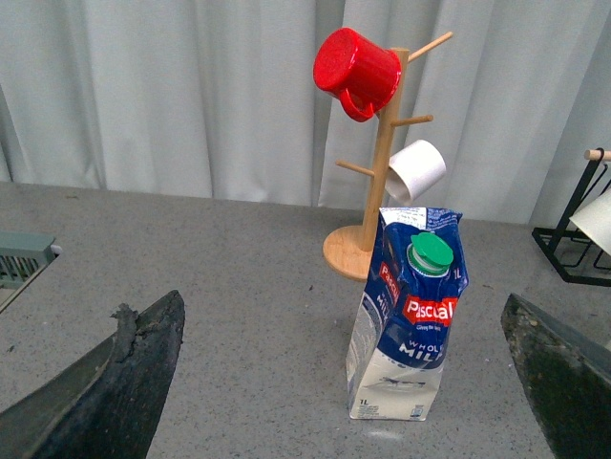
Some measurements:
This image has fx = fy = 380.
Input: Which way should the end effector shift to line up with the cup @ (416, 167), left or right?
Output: right
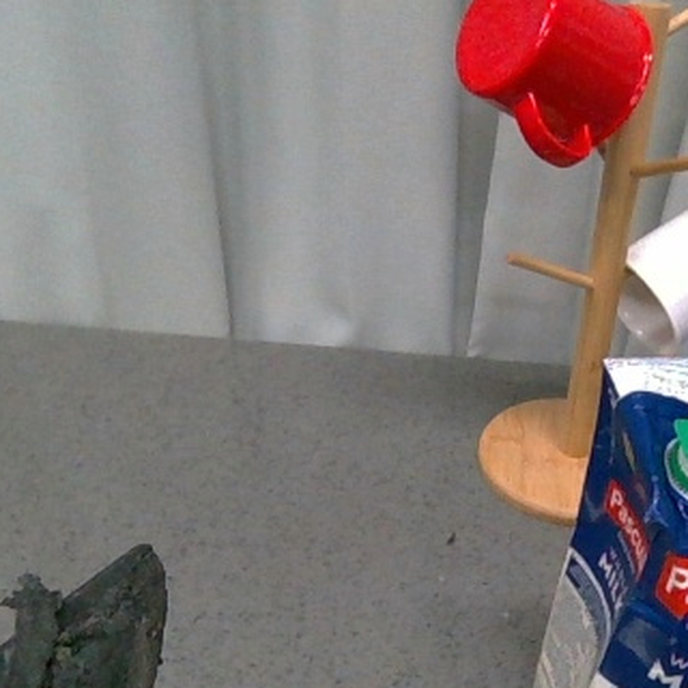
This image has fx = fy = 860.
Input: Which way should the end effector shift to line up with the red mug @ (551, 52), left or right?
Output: right
